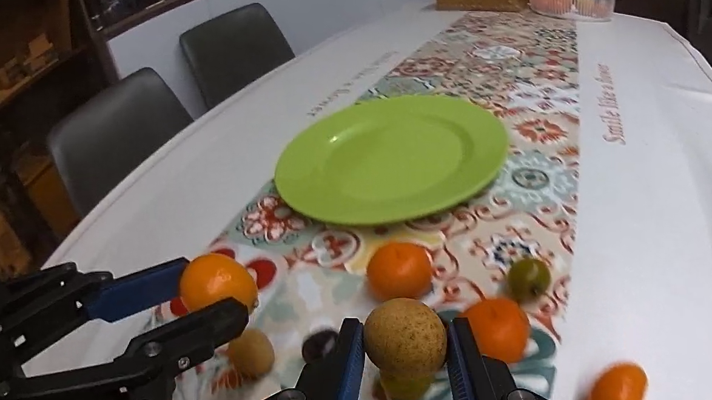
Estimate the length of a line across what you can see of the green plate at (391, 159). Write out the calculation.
Physical size ~ 21.3 cm
Opposite edges: (274, 175), (508, 144)
Size in the image = sqrt((508 - 274)**2 + (175 - 144)**2) = 236 px
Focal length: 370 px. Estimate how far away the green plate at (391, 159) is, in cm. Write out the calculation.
Depth = focal length * physical size / size in the image = 370 * 21.3 / 236 = 33.4 cm
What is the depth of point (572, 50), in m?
0.571
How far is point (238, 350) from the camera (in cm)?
19.3
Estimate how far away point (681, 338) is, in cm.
17.6
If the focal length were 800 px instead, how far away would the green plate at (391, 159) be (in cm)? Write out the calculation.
Depth = focal length * physical size / size in the image = 800 * 21.3 / 236 = 72.2 cm
